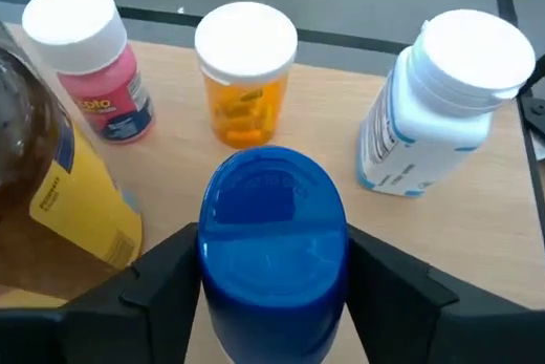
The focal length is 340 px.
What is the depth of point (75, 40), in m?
0.135
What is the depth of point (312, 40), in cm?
144.5
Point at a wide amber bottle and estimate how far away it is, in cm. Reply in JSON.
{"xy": [2, 186], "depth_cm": 7.8}
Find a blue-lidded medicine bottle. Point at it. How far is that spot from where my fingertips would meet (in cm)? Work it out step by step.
Where the fingertips would meet: pixel (272, 234), depth ≈ 10.9 cm
Blue-lidded medicine bottle: pixel (273, 222), depth ≈ 8.9 cm
Ahead = object depth − fingertip depth = 8.9 − 10.9 = -2.0 cm
Right of the fingertips ≈ -0.2 cm
Down from the fingertips ≈ -0.7 cm
Distance = √(ahead² + right² + down²) = √((-2.0)² + (-0.2)² + (-0.7)²) = 2.1 cm
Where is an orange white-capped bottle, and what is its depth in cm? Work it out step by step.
Position in the image: (244, 75)
Opposite edges: (205, 82), (290, 64)
Span in the image = √((290 − 205)² + (82 − 64)²) = 87 px
Real span ≈ 3.8 cm
Depth = focal length × real span ÷ span in the image = 340 × 3.8 ÷ 87 = 14.9 cm
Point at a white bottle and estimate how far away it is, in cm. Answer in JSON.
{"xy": [441, 103], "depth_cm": 12.7}
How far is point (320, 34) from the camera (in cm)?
146.1
